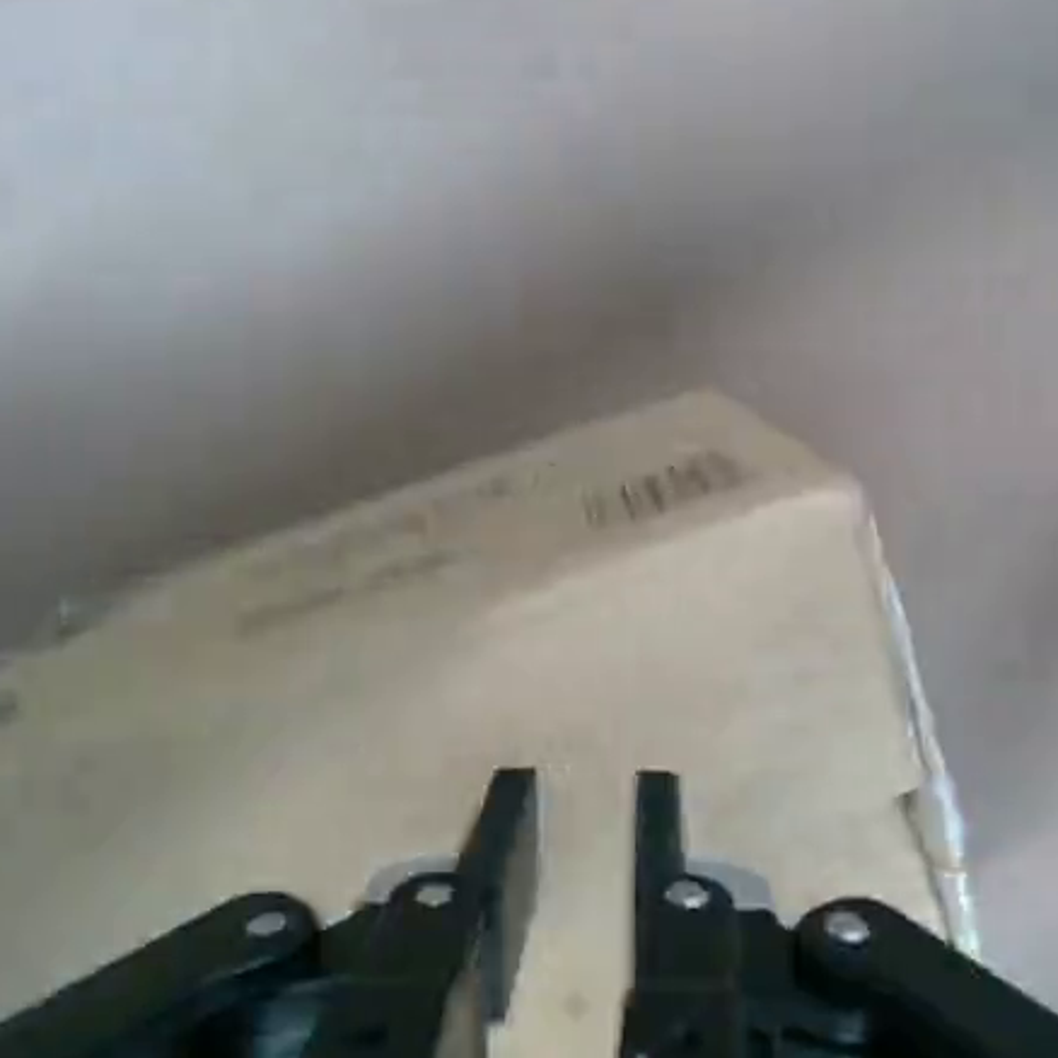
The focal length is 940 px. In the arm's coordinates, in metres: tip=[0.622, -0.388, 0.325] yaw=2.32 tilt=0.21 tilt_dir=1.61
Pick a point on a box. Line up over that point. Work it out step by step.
Box: at (588, 626)
Where the gripper would land: (548, 571)
Offset right in the image ≈ 0.011 m
Offset up in the image ≈ -0.014 m
Image right, in the arm's axes = (cos(yaw), sin(yaw)) = (cos(2.32), sin(2.32)) = (-0.681, 0.732)
Image up, in the arm's axes = (-sin(yaw), cos(yaw)) = (-0.732, -0.681)
Move = offset right * image right + offset up * image up = 0.011 * (-0.681, 0.732) + (-0.014) * (-0.732, -0.681) = (0.003, 0.018) m
Goal = tip + move = (0.622, -0.388) + (0.003, 0.018) = (0.625, -0.370) m
Length of the move = sqrt(0.003^2 + 0.018^2) = 0.018 m
Lined up already (within 0.02 m)? 0.018 < 0.02, so yes
